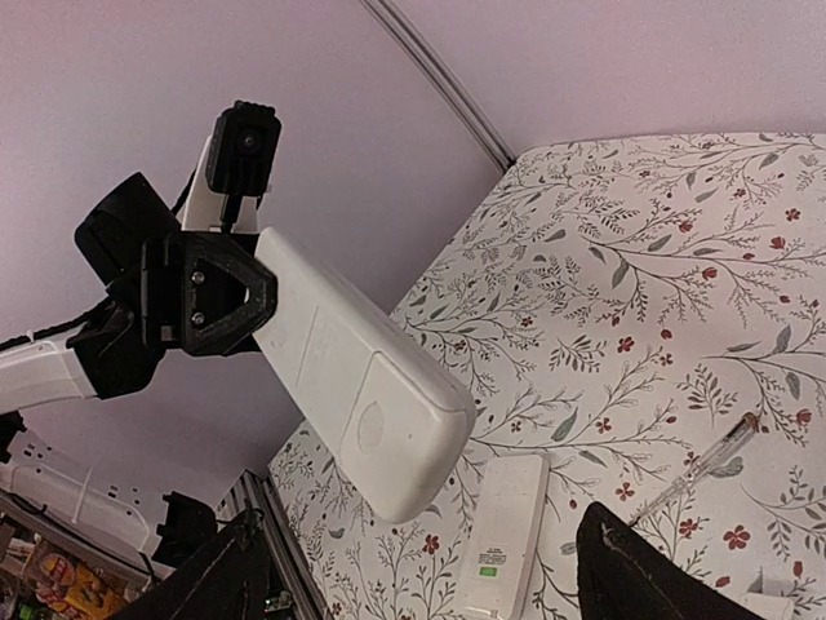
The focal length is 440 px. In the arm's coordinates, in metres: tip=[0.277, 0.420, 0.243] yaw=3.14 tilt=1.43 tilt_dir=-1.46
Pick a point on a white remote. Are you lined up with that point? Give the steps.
White remote: at (497, 565)
Where the gripper would land if lowered vertically: below the picture
Error right in the picture ≈ -0.098 m
Error up in the picture ≈ 0.076 m
Picture right, in the arm's axes = (cos(yaw), sin(yaw)) = (cos(3.14), sin(3.14)) = (-1.000, 0.002)
Picture up, in the arm's axes = (-sin(yaw), cos(yaw)) = (-0.002, -1.000)
Move = error right × picture right + error up × picture up = -0.098 × (-1.000, 0.002) + 0.076 × (-0.002, -1.000) = (0.098, -0.076) m
New position = tip + move = (0.277, 0.420) + (0.098, -0.076) = (0.375, 0.344) m
Distance to move = √(0.098² + (-0.076)²) = 0.124 m
Lined up (within 0.02 m)? 0.124 ≥ 0.02, so no
